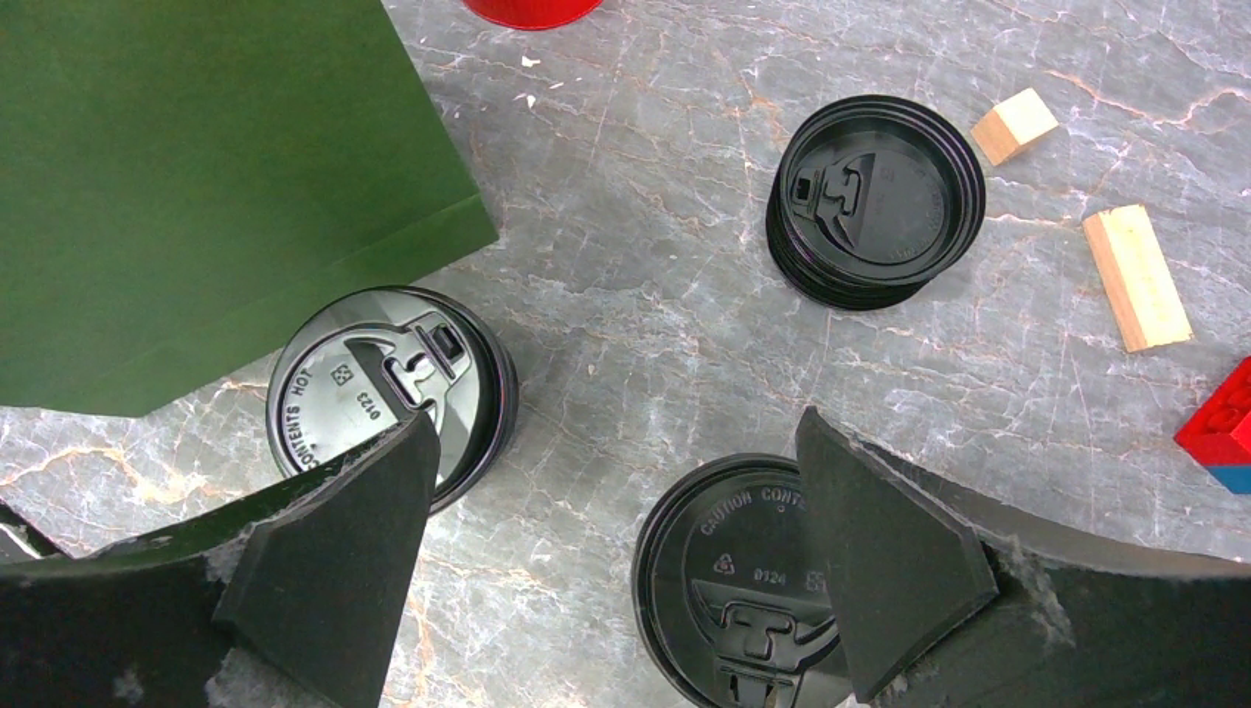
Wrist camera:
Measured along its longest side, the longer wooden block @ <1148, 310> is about 2.9 inches.
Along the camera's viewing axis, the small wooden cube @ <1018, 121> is 13.0 inches out.
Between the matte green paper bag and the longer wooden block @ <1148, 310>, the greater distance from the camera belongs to the longer wooden block.
